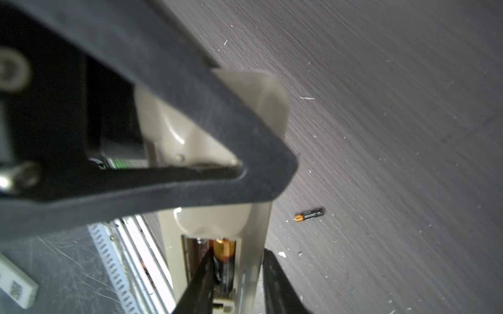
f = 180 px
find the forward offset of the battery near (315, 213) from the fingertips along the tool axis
Roughly 5.6 in
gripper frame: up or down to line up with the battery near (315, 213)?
Down
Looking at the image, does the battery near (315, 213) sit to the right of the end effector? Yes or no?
Yes
